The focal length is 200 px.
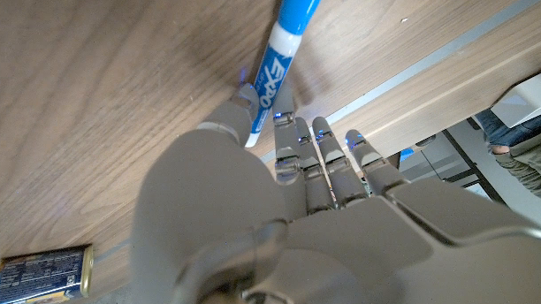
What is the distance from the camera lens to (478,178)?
1514mm

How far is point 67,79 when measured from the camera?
0.341 ft

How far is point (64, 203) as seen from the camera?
19.3 centimetres

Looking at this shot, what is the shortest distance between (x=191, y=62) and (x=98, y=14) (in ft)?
0.14

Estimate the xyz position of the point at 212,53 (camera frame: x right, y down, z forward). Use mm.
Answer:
(-34, -53, 119)

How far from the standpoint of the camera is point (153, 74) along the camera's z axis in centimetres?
11.7

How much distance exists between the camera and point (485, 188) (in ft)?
4.82

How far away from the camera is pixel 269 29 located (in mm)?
118

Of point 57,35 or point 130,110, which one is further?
point 130,110

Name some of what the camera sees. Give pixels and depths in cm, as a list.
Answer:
- blue marker (284,47): 11.2 cm

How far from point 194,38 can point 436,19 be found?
178 millimetres

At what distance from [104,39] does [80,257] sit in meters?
0.34

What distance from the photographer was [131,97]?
4.90 inches

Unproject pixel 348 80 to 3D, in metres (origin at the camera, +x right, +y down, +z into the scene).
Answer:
(0.069, -0.058, 0.176)

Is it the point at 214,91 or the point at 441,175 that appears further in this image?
the point at 441,175

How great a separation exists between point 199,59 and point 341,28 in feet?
0.31

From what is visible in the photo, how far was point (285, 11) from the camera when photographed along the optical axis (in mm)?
101

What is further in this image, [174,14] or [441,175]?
[441,175]
